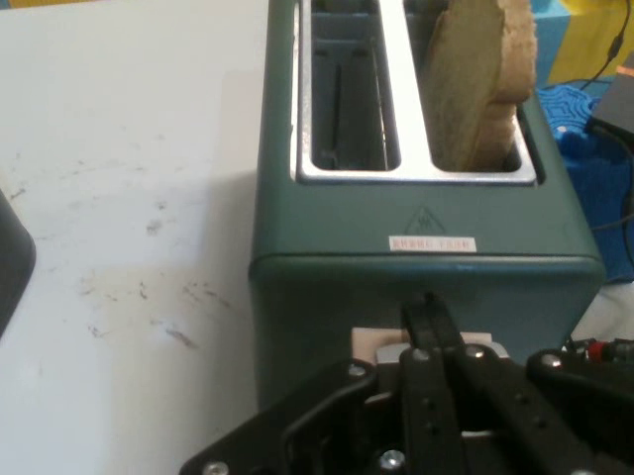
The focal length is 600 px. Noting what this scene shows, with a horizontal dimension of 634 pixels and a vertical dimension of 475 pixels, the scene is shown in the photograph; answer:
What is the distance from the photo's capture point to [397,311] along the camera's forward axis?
0.218 metres

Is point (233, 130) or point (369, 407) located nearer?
point (369, 407)

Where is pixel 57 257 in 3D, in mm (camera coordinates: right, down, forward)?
(-169, 14, 394)

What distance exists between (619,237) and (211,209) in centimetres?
74.9

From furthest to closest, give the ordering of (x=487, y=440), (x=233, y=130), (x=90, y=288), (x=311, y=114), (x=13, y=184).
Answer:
1. (x=233, y=130)
2. (x=13, y=184)
3. (x=90, y=288)
4. (x=311, y=114)
5. (x=487, y=440)

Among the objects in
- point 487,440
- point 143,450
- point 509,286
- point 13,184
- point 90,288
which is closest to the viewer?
point 487,440

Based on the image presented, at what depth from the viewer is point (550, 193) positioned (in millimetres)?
227

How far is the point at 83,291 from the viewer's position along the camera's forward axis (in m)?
0.378

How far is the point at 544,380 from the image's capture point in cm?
13.5

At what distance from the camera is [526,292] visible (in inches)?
8.37

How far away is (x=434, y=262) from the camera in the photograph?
0.670ft

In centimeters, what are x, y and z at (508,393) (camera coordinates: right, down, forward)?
(3.8, 3.1, 11.9)

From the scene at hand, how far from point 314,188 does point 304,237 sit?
0.95 inches

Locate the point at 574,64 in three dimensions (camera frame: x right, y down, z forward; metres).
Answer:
(0.483, -0.325, 1.142)

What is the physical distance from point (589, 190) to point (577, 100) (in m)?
0.129

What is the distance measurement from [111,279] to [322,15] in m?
0.208

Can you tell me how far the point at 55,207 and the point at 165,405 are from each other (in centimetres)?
17.6

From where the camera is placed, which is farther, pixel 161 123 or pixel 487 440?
pixel 161 123

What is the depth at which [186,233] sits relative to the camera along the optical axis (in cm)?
41.1

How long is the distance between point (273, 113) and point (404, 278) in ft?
0.314

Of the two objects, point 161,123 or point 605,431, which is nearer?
point 605,431

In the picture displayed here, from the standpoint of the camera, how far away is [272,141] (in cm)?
24.2

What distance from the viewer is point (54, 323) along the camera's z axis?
363mm
